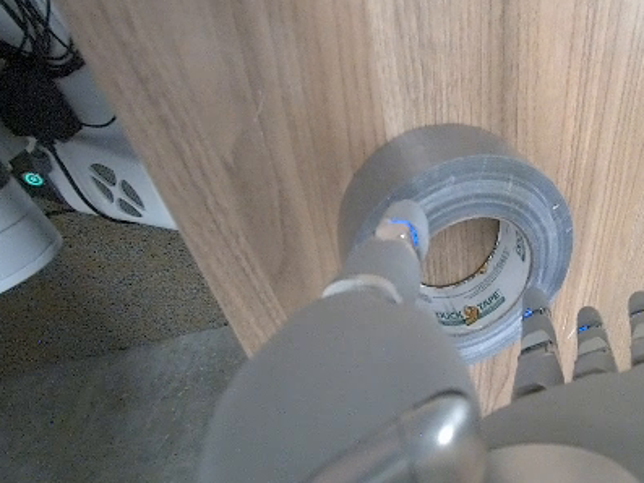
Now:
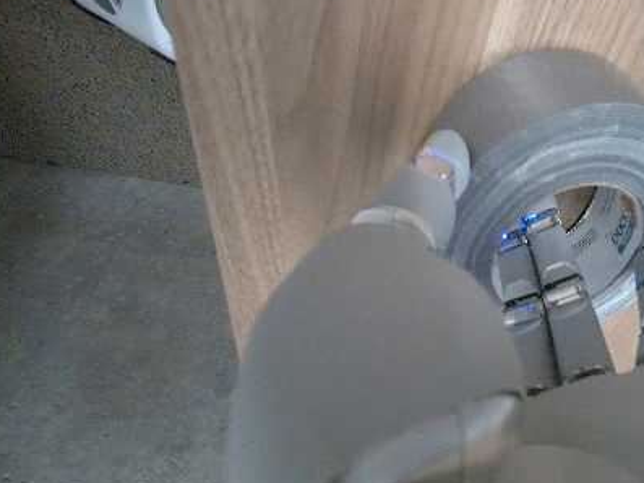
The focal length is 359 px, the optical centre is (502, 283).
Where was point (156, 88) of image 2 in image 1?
[184, 255]
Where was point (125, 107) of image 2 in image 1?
[165, 280]
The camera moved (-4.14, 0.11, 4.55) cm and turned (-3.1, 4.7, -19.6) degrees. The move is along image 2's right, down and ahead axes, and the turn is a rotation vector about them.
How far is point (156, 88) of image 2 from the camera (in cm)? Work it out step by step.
Same point in image 1: (184, 255)
Lens distortion: small, but non-square pixels can throw off triangulation
Estimated depth ≈ 77.7 cm
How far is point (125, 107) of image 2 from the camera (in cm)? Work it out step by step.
Same point in image 1: (165, 280)
Lens distortion: small, but non-square pixels can throw off triangulation
Estimated depth ≈ 78.8 cm
